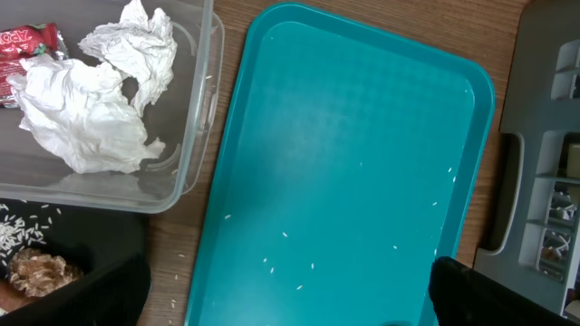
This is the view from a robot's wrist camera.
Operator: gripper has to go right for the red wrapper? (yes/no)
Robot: no
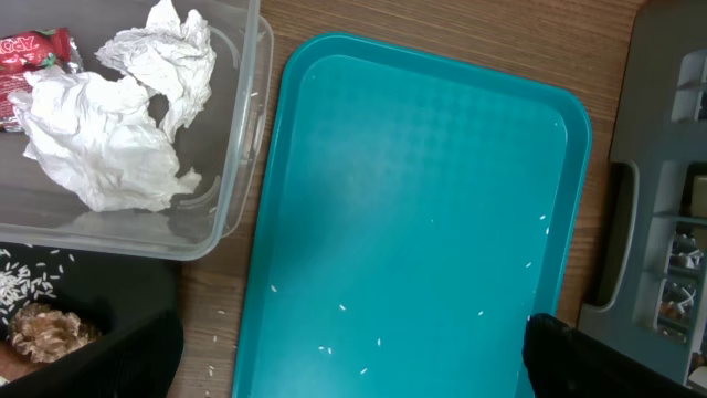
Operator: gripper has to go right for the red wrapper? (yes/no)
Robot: no
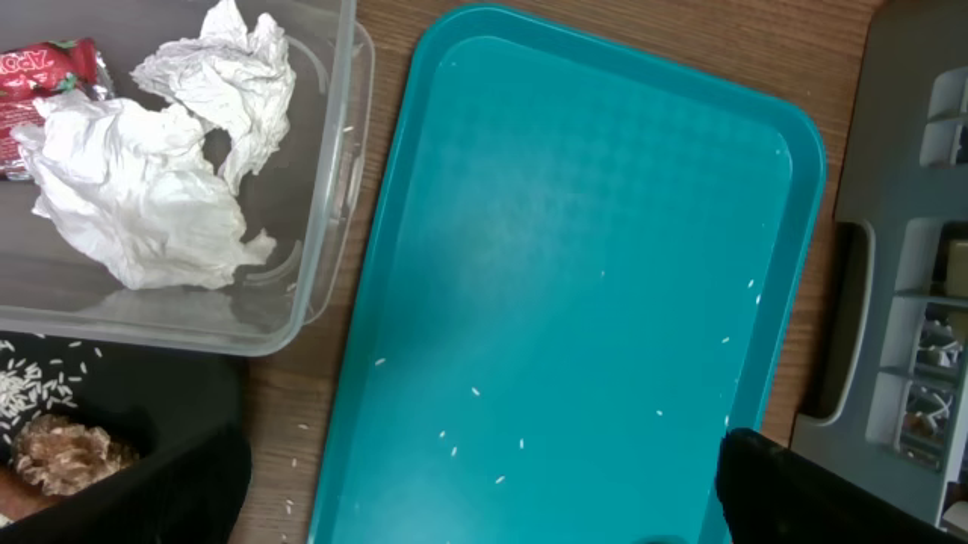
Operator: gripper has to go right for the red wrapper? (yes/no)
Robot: no
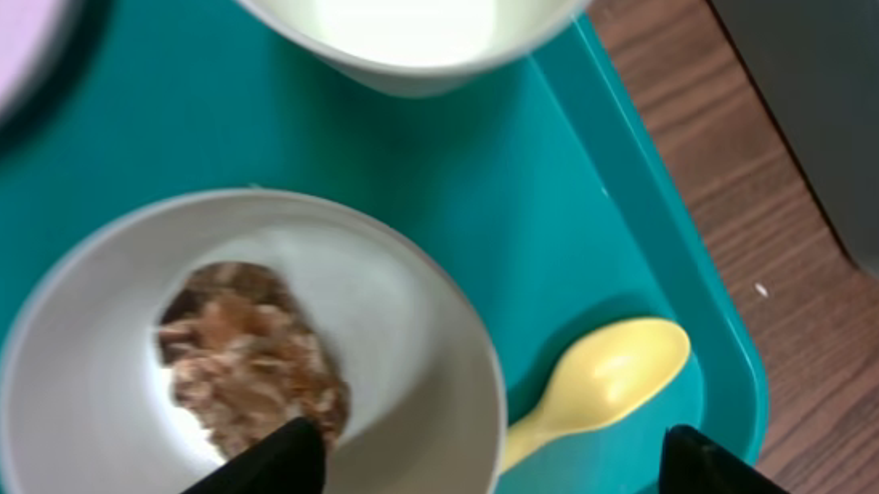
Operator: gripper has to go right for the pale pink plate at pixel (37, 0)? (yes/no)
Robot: no
